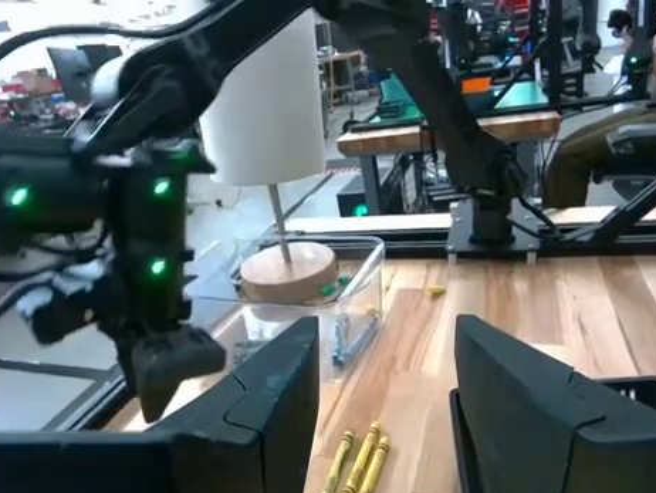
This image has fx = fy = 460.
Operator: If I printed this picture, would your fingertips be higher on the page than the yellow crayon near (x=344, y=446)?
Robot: Yes.
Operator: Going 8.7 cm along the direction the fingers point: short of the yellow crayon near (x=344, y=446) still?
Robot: yes
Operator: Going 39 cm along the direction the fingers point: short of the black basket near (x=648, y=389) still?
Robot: no
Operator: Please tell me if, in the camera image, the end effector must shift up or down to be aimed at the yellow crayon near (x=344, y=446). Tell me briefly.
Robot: Down in the wrist-cam view.
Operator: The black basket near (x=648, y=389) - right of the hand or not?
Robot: yes
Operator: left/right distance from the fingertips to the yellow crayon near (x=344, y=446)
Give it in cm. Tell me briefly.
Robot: Close to 1.5 cm to the left.
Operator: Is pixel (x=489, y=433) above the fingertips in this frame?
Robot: No.
